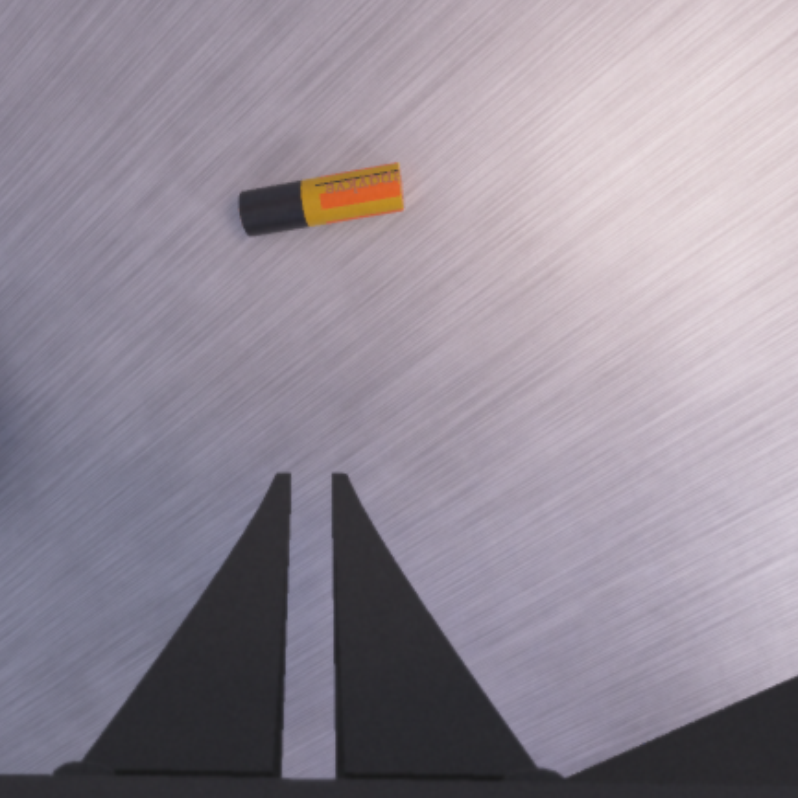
**Forward gap along the approach axis between gripper tips and the battery? Measure in cm.**
11.6 centimeters.

**What is the fingertip distance to the point at (234, 4)? Measure in cm.**
16.5 centimeters.

**Would the tool's pointing direction hit within 2 centimeters of the point at (242, 35)? True or false?**
False.

**How far are the fingers' ends from the point at (570, 306)? Measure in cm.**
13.4 centimeters.

